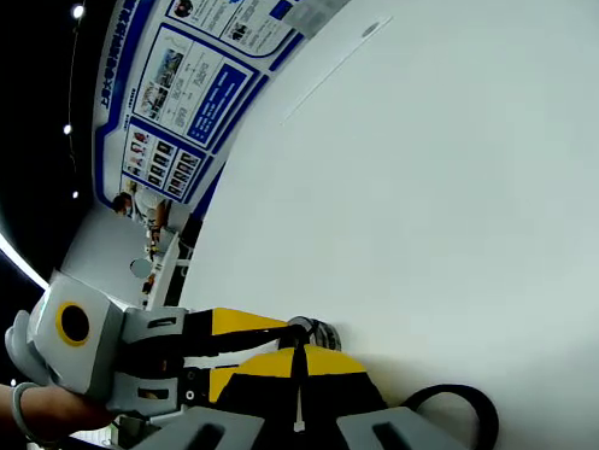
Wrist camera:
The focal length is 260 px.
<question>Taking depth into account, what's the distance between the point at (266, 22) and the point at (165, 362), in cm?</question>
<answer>The distance is about 226.3 cm.</answer>
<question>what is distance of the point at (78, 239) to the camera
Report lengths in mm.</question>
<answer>Estimated at 3288 mm.</answer>
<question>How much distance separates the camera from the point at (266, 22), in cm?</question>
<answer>Depth: 158.3 cm.</answer>
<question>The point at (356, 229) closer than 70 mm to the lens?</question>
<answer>no</answer>
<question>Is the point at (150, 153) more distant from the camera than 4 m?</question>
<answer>no</answer>
